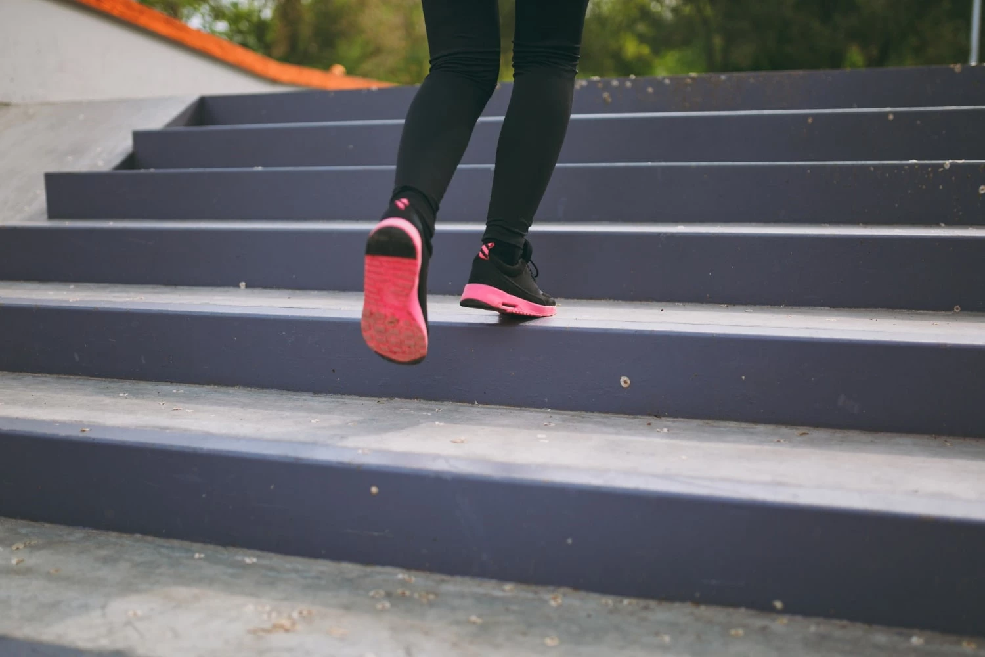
Q: Depth estimate for the black sneaker at (397, 290), please. In meters, please. Number only.
A: 1.89
Q: the depth at the point at (742, 497)? In meters, please. Number only.
A: 1.73
Q: Which is farther out, the point at (424, 384) or the point at (586, 508)?
A: point at (424, 384)
Q: How far is the point at (610, 491) from me, looking through this camera? In meters, please. Number only.
A: 1.77
Q: Distance from the black sneaker at (397, 290) to the point at (424, 384)? In meters, please. Number only.
A: 0.37
